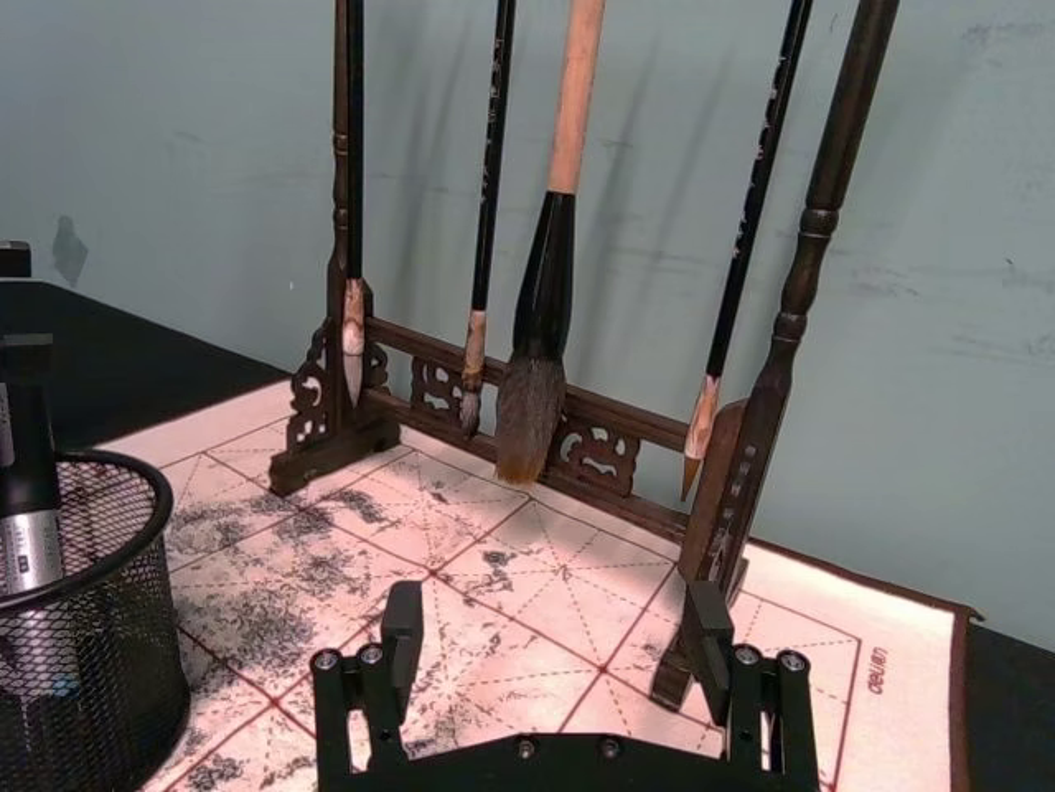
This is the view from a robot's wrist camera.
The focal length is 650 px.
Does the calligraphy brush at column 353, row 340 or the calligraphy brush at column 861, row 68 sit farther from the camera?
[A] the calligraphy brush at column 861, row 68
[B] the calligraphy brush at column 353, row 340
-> B
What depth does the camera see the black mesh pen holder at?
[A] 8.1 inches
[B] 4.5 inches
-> A
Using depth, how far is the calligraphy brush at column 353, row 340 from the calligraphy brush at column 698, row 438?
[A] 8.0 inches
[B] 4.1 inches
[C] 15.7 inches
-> A
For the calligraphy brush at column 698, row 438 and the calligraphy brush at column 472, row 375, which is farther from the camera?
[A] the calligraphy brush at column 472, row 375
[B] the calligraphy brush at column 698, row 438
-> A
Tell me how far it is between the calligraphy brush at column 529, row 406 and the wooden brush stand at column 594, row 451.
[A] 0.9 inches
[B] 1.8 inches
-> B
